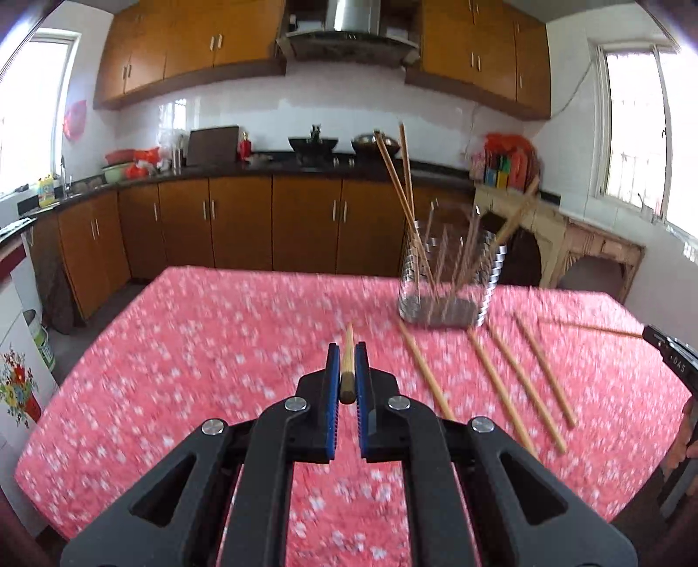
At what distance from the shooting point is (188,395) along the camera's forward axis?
0.224 m

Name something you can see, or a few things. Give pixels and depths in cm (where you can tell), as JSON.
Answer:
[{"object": "slotted metal utensil holder", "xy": [449, 279], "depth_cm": 35.3}, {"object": "pink flowered cloth", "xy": [196, 349], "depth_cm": 28.5}, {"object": "wooden chopstick", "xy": [348, 364]}, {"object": "white appliance", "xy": [18, 349]}]

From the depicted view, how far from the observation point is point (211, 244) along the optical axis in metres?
1.469

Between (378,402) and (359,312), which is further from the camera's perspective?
(359,312)

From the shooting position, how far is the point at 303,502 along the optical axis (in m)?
0.151

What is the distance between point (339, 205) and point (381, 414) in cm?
143.5

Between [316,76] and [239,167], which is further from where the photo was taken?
[316,76]

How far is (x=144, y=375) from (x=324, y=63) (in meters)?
2.107

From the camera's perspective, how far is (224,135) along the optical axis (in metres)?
1.600

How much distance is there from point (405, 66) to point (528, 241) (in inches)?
59.36

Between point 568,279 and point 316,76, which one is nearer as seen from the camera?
point 568,279

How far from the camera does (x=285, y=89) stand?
1.544 m

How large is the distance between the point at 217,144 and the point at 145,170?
612mm

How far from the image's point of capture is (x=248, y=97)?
1538mm

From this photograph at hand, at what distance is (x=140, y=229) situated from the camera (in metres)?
1.365

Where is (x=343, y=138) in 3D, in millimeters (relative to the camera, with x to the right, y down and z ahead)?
(-36, -1048, 1750)

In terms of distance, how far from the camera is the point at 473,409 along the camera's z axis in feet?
0.797

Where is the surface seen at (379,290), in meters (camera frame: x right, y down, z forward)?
(0.054, 0.012, 0.468)
